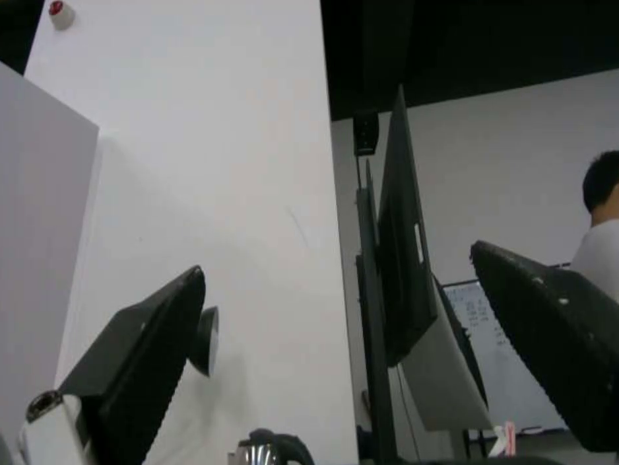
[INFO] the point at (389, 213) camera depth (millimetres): 1048
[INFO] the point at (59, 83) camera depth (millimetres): 1172
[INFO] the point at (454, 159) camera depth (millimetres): 2993
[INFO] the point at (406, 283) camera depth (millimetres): 893
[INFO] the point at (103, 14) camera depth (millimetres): 1240
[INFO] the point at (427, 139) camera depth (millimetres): 3087
